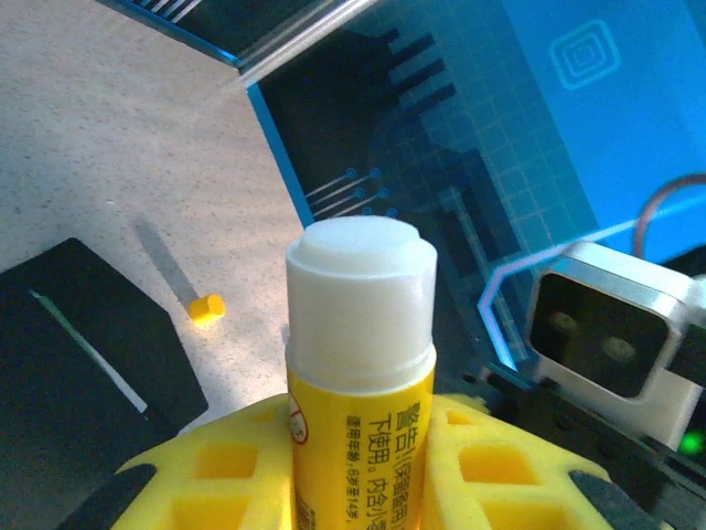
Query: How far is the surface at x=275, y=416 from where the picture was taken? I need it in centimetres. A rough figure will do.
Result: It's roughly 8 cm from the lens.
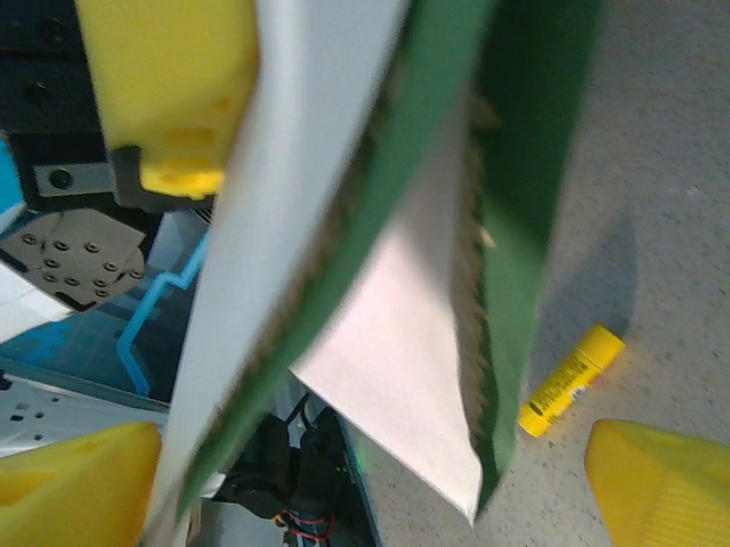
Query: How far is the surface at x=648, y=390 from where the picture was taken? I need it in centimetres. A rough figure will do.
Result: It's roughly 30 cm from the lens.
